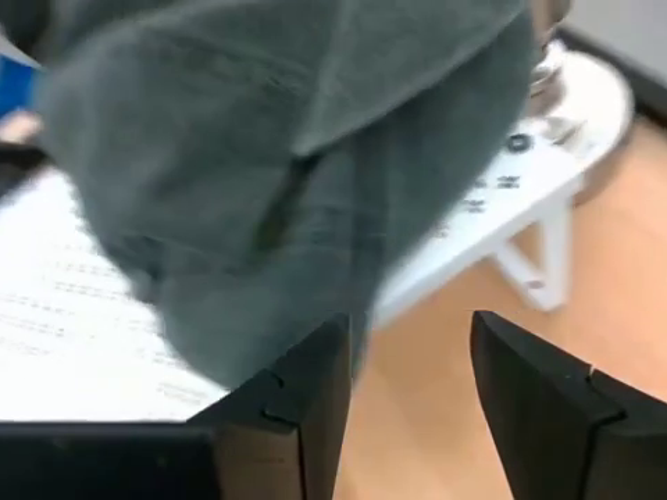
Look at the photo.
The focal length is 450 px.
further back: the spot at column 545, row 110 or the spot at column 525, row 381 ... the spot at column 545, row 110
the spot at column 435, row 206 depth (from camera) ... 0.155 metres
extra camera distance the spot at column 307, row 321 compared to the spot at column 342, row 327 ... 0.050 metres
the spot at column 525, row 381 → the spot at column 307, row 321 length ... 0.082 metres
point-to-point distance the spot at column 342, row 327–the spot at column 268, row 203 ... 0.066 metres
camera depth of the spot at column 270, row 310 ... 0.147 metres
